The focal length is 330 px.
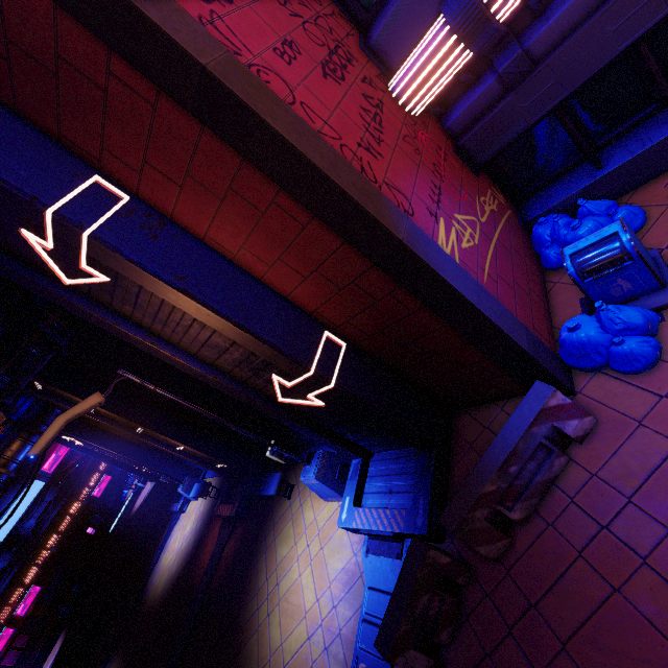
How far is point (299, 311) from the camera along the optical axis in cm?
554

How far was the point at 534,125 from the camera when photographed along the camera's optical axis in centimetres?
641

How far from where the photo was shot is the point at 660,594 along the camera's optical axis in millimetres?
3420

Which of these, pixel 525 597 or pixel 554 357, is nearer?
pixel 525 597

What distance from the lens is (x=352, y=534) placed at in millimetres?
7328

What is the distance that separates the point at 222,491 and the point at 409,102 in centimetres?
1471

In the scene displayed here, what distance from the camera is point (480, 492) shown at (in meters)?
4.59

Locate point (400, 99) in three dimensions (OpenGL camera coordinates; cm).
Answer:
(114, 402, -573)

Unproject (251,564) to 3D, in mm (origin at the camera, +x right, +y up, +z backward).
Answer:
(-2482, -6885, -9992)

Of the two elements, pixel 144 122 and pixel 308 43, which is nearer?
pixel 144 122

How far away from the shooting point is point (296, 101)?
12.9 ft

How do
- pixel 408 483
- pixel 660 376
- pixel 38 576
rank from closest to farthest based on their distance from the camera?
1. pixel 660 376
2. pixel 408 483
3. pixel 38 576

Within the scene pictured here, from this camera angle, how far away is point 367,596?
607 cm

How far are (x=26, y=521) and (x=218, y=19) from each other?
130 ft

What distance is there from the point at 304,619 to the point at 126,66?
31.6 ft

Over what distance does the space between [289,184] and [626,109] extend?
6.68m

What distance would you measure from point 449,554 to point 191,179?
6.54 m

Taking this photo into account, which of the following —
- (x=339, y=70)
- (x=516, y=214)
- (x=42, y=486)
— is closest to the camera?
(x=339, y=70)

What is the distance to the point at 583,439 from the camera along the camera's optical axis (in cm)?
471

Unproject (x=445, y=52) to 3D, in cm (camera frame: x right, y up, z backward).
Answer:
(170, 431, -511)

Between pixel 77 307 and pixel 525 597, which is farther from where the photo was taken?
pixel 77 307

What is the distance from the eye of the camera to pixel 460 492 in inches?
190

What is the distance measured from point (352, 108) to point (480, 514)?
19.6ft
